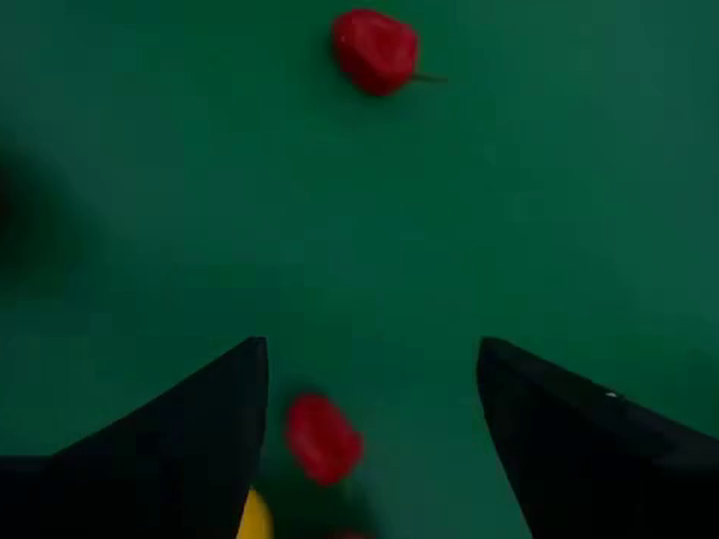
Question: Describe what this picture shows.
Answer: A dark gripper reaches over a green surface on which small red objects and a partly hidden yellow one are lying.

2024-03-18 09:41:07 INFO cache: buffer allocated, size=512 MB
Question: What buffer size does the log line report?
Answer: 512 MB

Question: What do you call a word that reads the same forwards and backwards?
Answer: A palindrome

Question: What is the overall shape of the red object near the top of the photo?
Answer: It is roundish and slightly lumpy, with a thin stem sticking out.

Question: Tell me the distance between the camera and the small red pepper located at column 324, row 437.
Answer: 0.187 meters.

